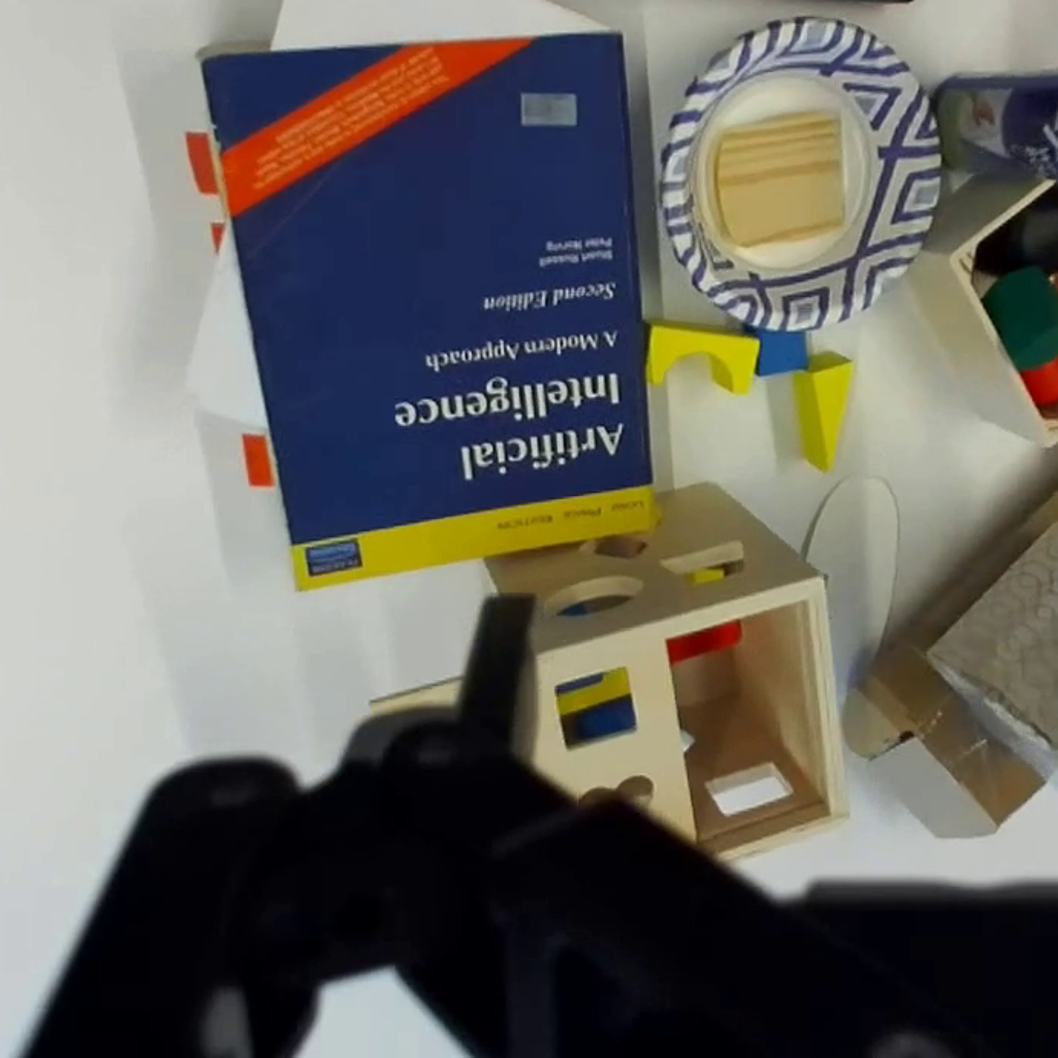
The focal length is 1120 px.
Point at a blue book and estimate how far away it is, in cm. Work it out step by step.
Position in the image: (446, 293)
Endpoints: (410, 45), (492, 553)
Size in pixels = √((492 - 410)² + (553 - 45)²) = 515 px
Real size ≈ 24.0 cm
Distance from the camera = focal length × real size / size in pixels = 1120 × 24.0 / 515 = 52.2 cm
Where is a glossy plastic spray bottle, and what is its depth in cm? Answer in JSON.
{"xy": [1038, 124], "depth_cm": 51.8}
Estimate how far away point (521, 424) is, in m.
0.553
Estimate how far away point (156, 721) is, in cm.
60.4
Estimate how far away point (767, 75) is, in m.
0.565
